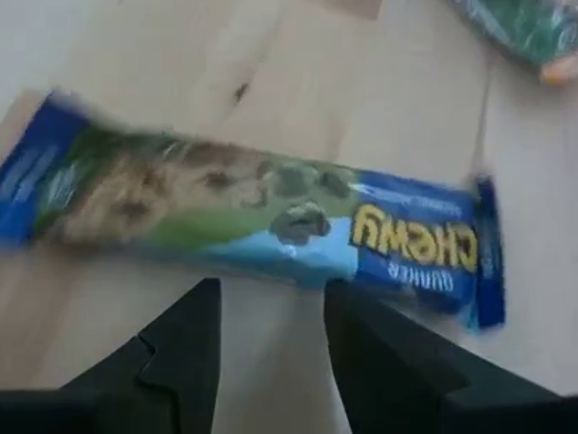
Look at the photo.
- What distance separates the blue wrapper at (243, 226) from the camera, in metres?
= 0.103
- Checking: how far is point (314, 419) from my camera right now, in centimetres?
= 10.7
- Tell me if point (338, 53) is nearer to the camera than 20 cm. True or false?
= true
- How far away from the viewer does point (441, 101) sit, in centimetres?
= 15.8
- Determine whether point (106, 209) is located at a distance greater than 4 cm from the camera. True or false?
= true
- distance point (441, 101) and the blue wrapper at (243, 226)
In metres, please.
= 0.091
